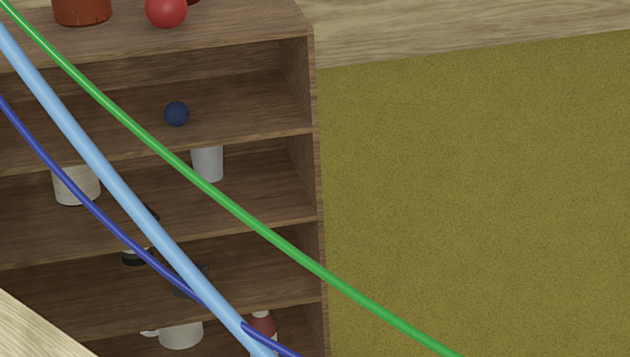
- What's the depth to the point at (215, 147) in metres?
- The depth is 1.6 meters.
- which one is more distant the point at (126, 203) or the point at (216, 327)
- Farther: the point at (216, 327)
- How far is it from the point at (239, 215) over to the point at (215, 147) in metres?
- Estimated: 1.3 meters.
